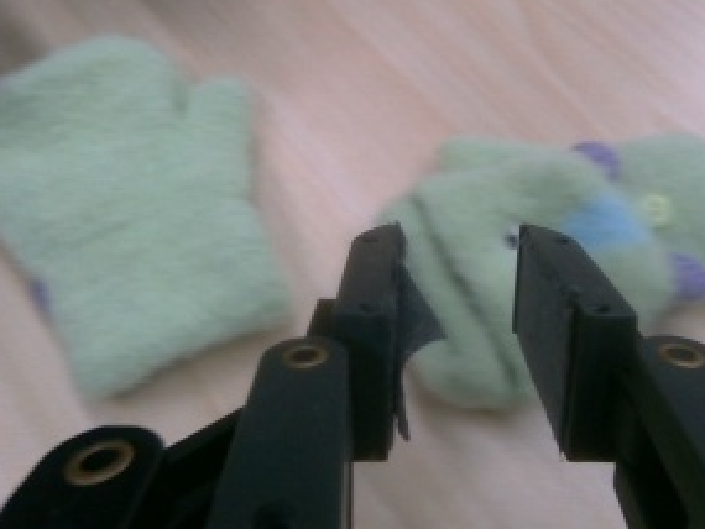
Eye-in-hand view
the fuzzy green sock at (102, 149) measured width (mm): 75
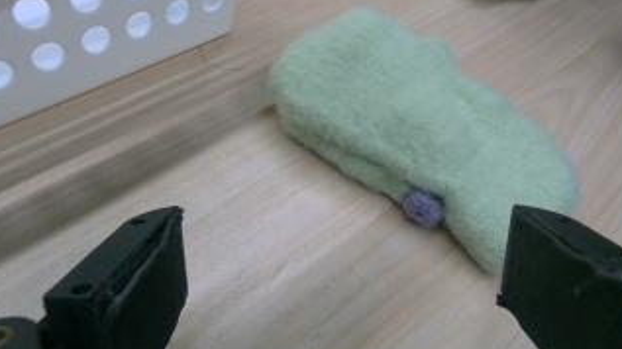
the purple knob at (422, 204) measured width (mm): 14
